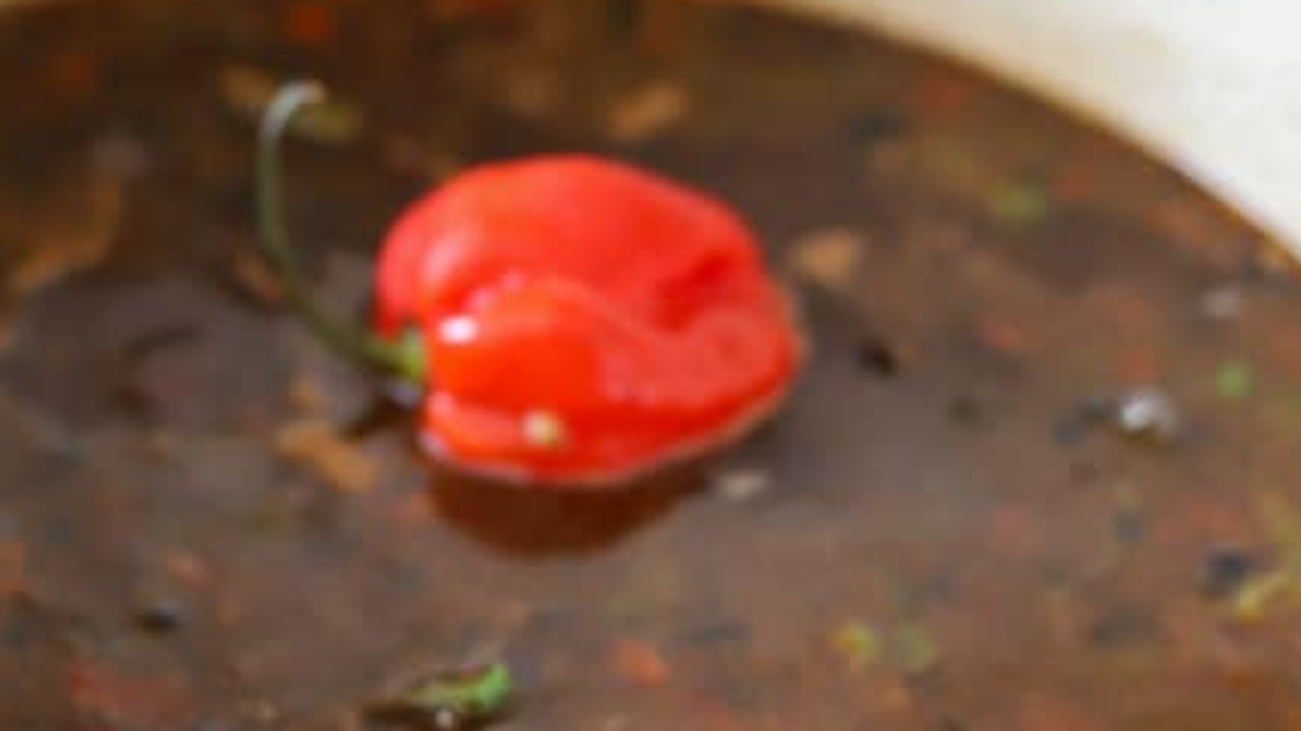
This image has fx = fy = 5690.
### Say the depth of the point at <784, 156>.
0.694 m from the camera.

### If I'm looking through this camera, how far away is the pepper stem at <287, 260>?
It's 0.661 m away.

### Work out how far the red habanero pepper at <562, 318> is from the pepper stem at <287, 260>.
I'd say 0.041 m.

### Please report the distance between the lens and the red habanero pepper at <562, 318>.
It's about 0.636 m away.

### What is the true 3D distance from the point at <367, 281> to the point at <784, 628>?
They're about 0.081 m apart.

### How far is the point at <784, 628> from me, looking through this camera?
Around 0.619 m.

